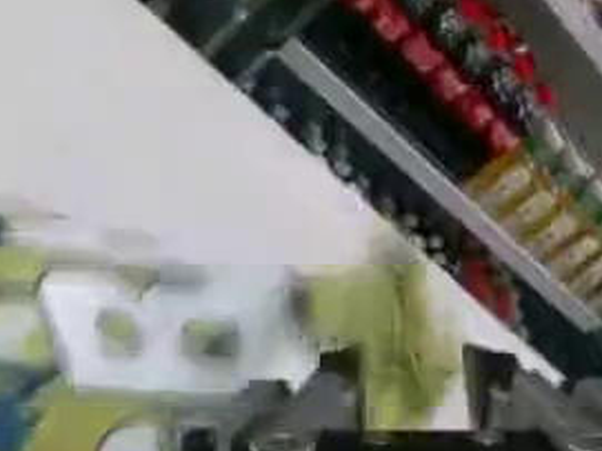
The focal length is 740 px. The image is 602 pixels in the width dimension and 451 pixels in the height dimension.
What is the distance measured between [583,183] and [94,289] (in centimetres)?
115.7

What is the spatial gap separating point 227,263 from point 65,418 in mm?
161

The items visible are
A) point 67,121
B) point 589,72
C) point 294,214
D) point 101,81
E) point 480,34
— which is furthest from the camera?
point 589,72

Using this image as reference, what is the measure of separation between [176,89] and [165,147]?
0.080 metres

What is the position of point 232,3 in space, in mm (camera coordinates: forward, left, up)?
(1005, 92, 305)

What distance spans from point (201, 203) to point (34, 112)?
4.15 inches

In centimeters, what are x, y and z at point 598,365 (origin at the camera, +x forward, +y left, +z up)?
(144.3, -60.3, -28.3)

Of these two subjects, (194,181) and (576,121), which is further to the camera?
(576,121)

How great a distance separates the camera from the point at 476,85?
3.885 ft

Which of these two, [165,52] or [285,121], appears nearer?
[165,52]

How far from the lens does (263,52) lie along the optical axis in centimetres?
100.9

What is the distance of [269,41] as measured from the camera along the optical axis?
99.7 cm

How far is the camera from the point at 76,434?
0.266 metres

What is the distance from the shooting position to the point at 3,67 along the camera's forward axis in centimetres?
37.4

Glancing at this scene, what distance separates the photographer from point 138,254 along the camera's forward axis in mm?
360

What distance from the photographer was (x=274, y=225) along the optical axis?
0.490m

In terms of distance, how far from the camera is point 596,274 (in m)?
1.409

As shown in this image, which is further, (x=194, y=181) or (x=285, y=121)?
(x=285, y=121)

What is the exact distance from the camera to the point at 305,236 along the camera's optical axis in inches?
20.19

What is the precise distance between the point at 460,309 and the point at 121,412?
433 millimetres

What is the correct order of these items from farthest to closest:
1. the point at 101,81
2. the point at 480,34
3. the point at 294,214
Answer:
the point at 480,34 > the point at 294,214 > the point at 101,81

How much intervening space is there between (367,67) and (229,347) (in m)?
0.866

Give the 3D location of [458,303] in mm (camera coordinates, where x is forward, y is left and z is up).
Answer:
(667, -146, -71)
